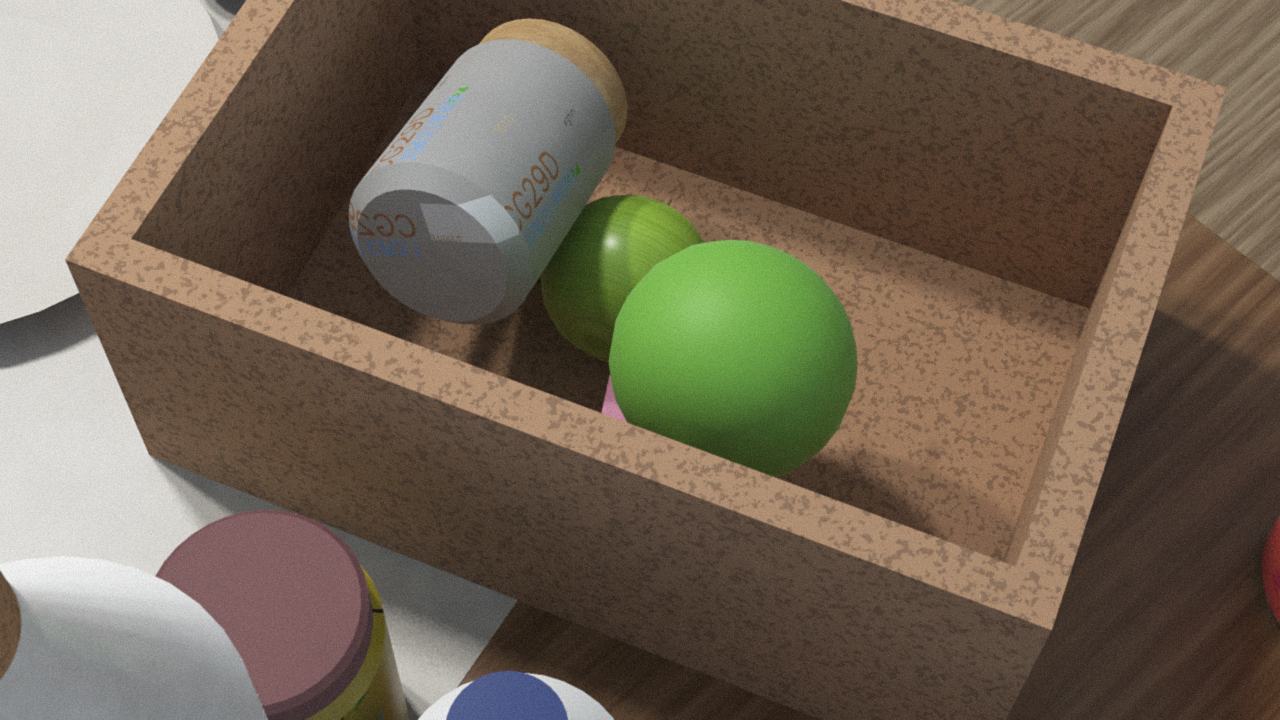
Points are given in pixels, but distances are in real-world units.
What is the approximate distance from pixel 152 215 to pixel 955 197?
27.9cm

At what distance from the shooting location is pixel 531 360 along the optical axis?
2.206ft

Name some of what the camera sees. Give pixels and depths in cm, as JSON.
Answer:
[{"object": "jar", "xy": [294, 615], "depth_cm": 51.1}]

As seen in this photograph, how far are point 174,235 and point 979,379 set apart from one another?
0.932 ft

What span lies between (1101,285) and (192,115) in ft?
1.018

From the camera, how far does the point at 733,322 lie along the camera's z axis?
1.796ft

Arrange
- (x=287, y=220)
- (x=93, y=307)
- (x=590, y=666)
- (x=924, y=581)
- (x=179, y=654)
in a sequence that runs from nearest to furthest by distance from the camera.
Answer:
(x=179, y=654), (x=924, y=581), (x=93, y=307), (x=590, y=666), (x=287, y=220)

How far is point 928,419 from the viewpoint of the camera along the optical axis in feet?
2.174

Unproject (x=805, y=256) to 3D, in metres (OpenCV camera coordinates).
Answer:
(0.061, -0.038, 0.698)

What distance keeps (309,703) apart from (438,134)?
186mm

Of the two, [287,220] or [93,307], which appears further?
[287,220]

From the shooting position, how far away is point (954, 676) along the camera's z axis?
0.542m

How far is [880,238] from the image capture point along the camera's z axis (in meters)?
0.703

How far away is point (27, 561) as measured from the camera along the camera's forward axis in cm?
35.9

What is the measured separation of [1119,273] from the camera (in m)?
0.555

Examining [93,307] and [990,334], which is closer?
[93,307]

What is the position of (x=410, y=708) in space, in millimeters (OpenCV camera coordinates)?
(-74, 113, 607)

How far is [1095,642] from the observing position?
0.623 m
